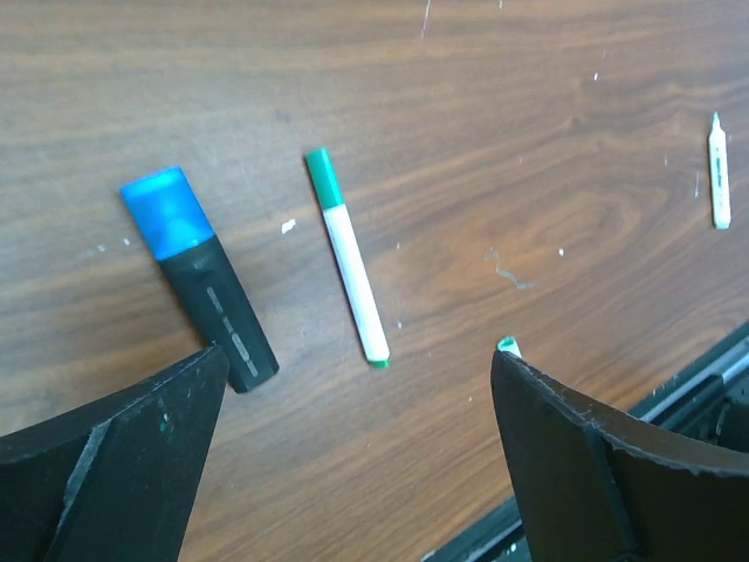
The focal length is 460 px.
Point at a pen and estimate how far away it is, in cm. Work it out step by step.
Location: (336, 217)
Opposite edges: (315, 149), (382, 368)
Size in the image = sqrt((382 - 315)**2 + (368 - 149)**2) = 229 px
True size ~ 12.2 cm
Distance = focal length * true size / size in the image = 460 * 12.2 / 229 = 24.5 cm
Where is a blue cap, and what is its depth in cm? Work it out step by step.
Location: (162, 204)
Opposite edges: (148, 176), (186, 250)
Size in the image = sqrt((186 - 148)**2 + (250 - 176)**2) = 83 px
True size ~ 3.3 cm
Distance = focal length * true size / size in the image = 460 * 3.3 / 83 = 18.3 cm
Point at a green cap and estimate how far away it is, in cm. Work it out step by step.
Location: (318, 158)
Opposite edges: (314, 150), (333, 206)
Size in the image = sqrt((333 - 314)**2 + (206 - 150)**2) = 59 px
True size ~ 2.9 cm
Distance = focal length * true size / size in the image = 460 * 2.9 / 59 = 22.6 cm
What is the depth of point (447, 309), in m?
0.289
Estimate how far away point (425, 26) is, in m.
0.266
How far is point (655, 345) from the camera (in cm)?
42.2
